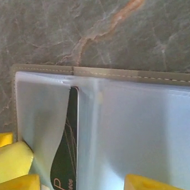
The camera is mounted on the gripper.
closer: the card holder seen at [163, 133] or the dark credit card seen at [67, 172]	card holder
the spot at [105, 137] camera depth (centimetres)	11
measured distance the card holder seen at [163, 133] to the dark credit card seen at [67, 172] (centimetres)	7
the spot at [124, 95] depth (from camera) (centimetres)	10
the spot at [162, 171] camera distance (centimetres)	10
